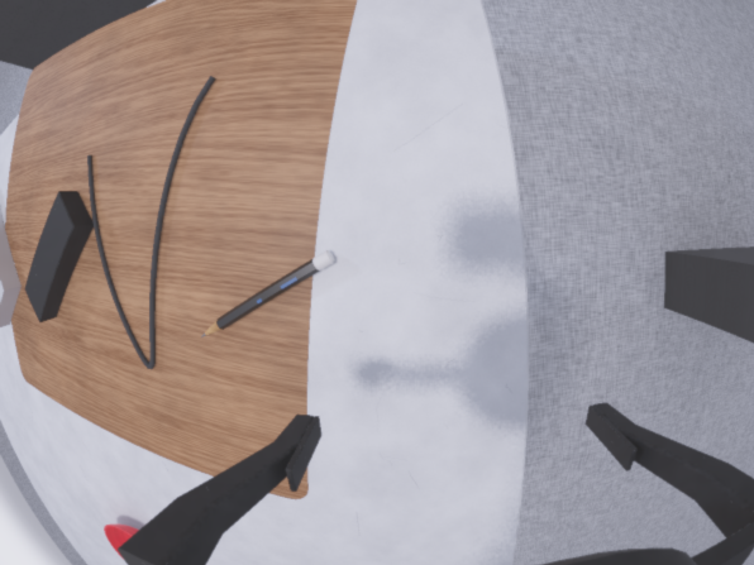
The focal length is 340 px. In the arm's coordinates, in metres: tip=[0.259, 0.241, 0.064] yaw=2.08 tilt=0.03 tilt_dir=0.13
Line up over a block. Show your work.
Block: pixel (57, 253)
Spot straight below the gripper: (444, 353)
Offset right in the image ≈ -0.307 m
Offset up in the image ≈ 0.082 m
Image right, in the arm's axes = (cos(yaw), sin(yaw)) = (cos(2.08), sin(2.08)) = (-0.487, 0.873)
Image up, in the arm's axes = (-sin(yaw), cos(yaw)) = (-0.873, -0.487)
Move = offset right * image right + offset up * image up = -0.307 * (-0.487, 0.873) + 0.082 * (-0.873, -0.487) = (0.078, -0.308) m
Target = tip + move = (0.259, 0.241) + (0.078, -0.308) = (0.337, -0.067) m
Length of the move = sqrt(0.078^2 + (-0.308)^2) = 0.318 m
Lined up to begin with (within 0.02 m)? 0.318 >= 0.02, so no
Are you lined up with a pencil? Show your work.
Pencil: pixel (272, 291)
Spot straight below the gripper: (444, 353)
Offset right in the image ≈ -0.100 m
Offset up in the image ≈ 0.041 m
Image right, in the arm's axes = (cos(yaw), sin(yaw)) = (cos(2.08), sin(2.08)) = (-0.487, 0.873)
Image up, in the arm's axes = (-sin(yaw), cos(yaw)) = (-0.873, -0.487)
Move = offset right * image right + offset up * image up = -0.100 * (-0.487, 0.873) + 0.041 * (-0.873, -0.487) = (0.013, -0.107) m
Target = tip + move = (0.259, 0.241) + (0.013, -0.107) = (0.272, 0.134) m
Length of the move = sqrt(0.013^2 + (-0.107)^2) = 0.108 m
Lined up (within 0.02 m)? 0.108 >= 0.02, so no
